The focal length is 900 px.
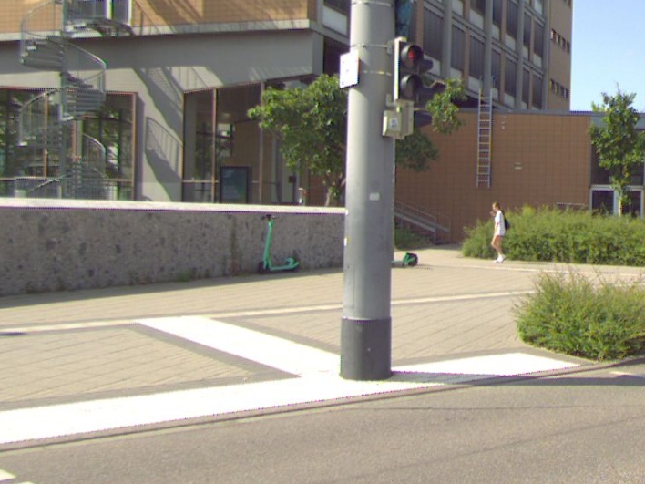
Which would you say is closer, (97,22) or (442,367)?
(442,367)

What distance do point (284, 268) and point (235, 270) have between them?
1.28m

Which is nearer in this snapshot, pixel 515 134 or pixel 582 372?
pixel 582 372

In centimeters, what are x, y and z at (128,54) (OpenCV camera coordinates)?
(-720, -697, 3669)

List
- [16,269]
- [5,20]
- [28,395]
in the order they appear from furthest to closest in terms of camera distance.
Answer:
1. [5,20]
2. [16,269]
3. [28,395]

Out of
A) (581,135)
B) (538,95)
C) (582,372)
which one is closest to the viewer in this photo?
(582,372)

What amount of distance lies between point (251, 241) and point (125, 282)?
3.21 meters

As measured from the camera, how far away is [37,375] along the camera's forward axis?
28.9 feet

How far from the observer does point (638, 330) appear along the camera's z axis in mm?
9867

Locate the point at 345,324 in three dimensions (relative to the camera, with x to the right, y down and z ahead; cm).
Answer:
(25, 76, 881)

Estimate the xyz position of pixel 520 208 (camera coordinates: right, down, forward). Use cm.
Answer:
(756, -124, 3382)

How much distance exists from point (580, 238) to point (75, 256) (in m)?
15.3

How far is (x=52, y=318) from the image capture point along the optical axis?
12071mm

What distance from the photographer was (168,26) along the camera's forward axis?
116 ft

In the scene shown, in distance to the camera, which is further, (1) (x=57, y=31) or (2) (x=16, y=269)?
(1) (x=57, y=31)

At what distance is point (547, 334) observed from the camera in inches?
411

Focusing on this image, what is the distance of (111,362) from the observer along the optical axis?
9447 millimetres

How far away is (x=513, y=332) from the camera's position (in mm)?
11566

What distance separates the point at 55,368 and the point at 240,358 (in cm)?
170

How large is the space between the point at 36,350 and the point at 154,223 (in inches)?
264

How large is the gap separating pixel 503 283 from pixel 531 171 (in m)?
17.5

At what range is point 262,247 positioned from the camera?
18.8 meters

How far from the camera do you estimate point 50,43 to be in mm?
34356
